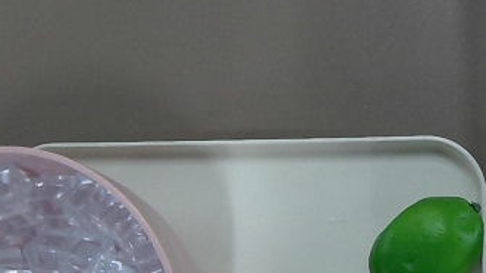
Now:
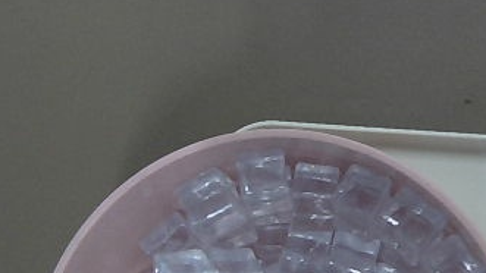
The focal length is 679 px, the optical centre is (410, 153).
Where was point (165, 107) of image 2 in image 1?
out of view
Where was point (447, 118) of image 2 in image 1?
[194, 129]
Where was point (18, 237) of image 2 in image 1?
out of view
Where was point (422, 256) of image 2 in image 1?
[126, 239]
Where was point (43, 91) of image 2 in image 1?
out of view
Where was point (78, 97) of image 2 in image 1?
out of view
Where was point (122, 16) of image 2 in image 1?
out of view
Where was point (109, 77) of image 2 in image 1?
out of view
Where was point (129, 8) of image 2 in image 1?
out of view
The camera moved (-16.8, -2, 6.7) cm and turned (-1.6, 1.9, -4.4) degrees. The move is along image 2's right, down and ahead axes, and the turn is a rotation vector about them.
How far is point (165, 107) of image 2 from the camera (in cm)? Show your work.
In image 1: out of view, so can't triangulate
Estimated depth: about 37.5 cm
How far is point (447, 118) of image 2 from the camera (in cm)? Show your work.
In image 1: (194, 129)
Lens distortion: small
With the camera's turn undone = (194, 129) rotated by (1.6, -1.9, 4.4) degrees = (172, 92)
Parallax in x = 172 - 447 = -275 px
Pixels from centre = 172 - 410 = -238 px
Depth = (focal length * move right - pixels from centre * move ahead) / parallax = (679 * (-16.8) - (-238) * 6.7) / (-275) = (-11407.2 - (-1594.6)) / (-275) = -9812.6 / (-275) = 35.7 cm
